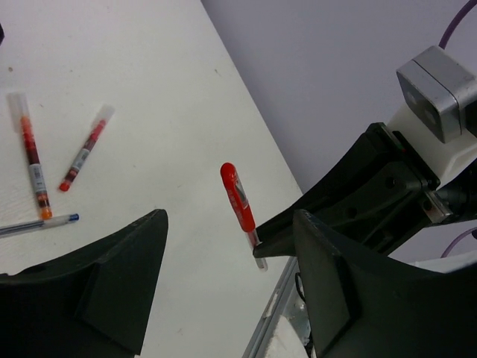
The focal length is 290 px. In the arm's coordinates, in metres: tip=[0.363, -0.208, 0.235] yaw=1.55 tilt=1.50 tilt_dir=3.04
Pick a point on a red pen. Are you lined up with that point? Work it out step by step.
Red pen: at (241, 200)
Going straight down, the gripper lands at: (48, 287)
Offset right in the image ≈ 0.019 m
Offset up in the image ≈ 0.018 m
Image right, in the arm's axes = (cos(yaw), sin(yaw)) = (cos(1.55), sin(1.55)) = (0.021, 1.000)
Image up, in the arm's axes = (-sin(yaw), cos(yaw)) = (-1.000, 0.021)
Move = offset right * image right + offset up * image up = 0.019 * (0.021, 1.000) + 0.018 * (-1.000, 0.021) = (-0.018, 0.019) m
New position = tip + move = (0.363, -0.208) + (-0.018, 0.019) = (0.345, -0.189) m
Length of the move = sqrt((-0.018)^2 + 0.019^2) = 0.026 m
Lined up (within 0.02 m)? 0.026 >= 0.02, so no
